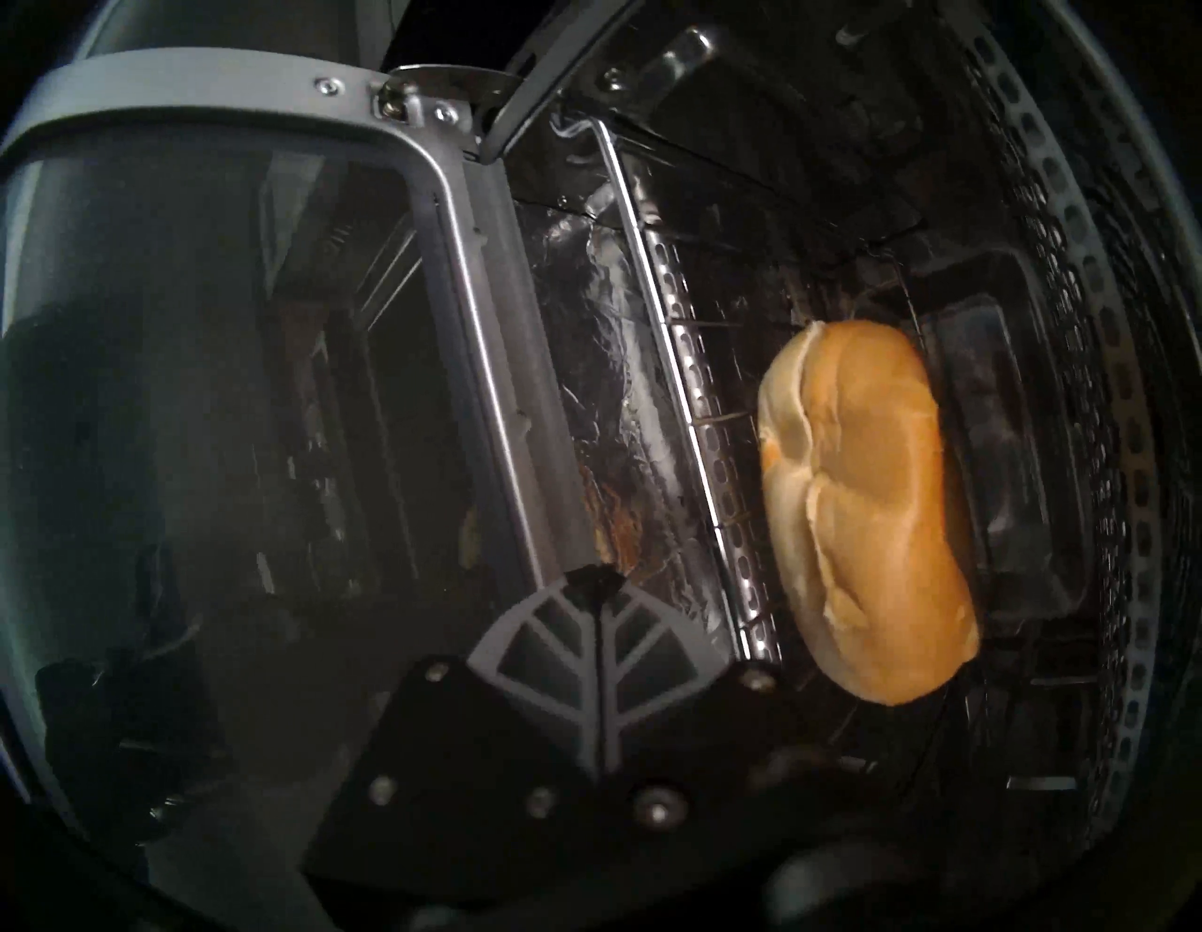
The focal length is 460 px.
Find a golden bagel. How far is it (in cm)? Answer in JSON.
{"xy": [863, 514], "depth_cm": 8.9}
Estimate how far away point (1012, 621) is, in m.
0.278
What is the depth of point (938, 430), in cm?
8.9
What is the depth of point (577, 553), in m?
0.139
